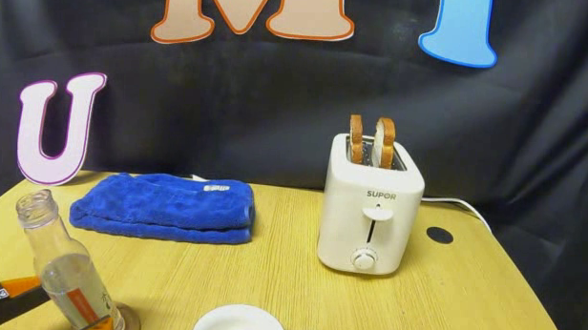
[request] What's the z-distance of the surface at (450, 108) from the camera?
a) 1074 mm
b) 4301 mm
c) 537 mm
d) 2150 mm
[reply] c
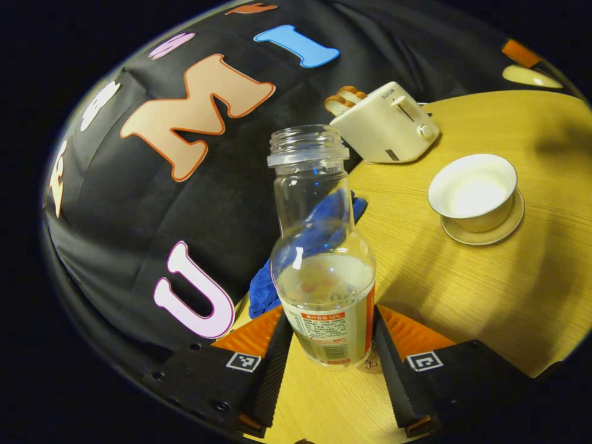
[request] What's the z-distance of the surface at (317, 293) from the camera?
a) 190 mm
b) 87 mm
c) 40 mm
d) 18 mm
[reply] b
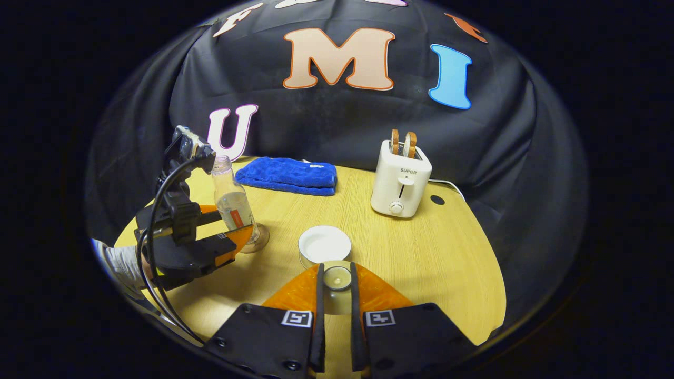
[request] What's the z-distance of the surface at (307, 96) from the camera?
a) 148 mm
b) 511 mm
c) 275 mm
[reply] b
